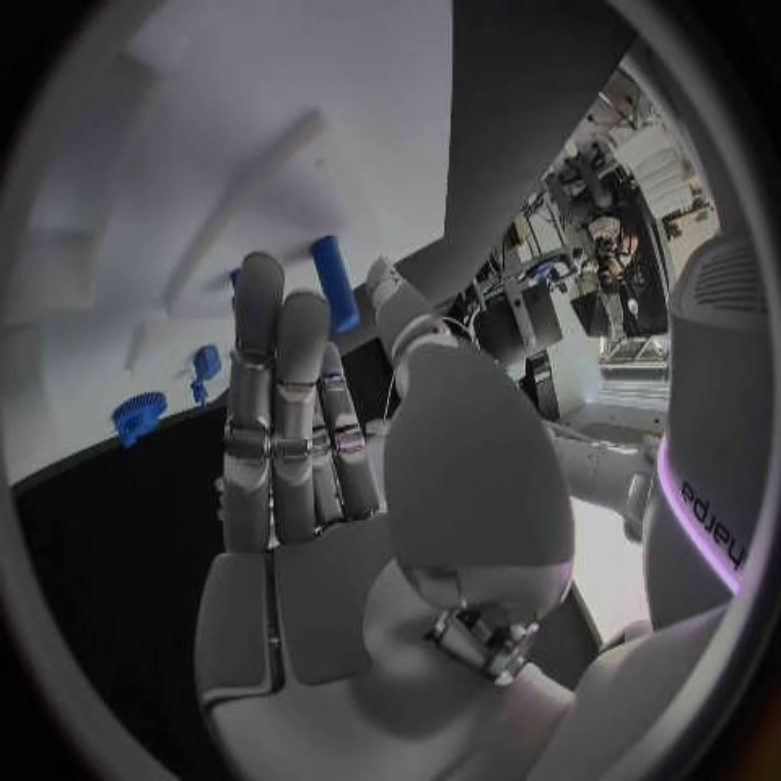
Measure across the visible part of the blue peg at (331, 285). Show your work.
Real span: about 1.6 cm
Edge pixels: (321, 288), (349, 280)
Apparent span = sqrt((349 - 321)^2 + (288 - 280)^2) = 29 px
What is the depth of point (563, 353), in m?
2.745
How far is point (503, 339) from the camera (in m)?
1.146
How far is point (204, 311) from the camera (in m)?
0.107
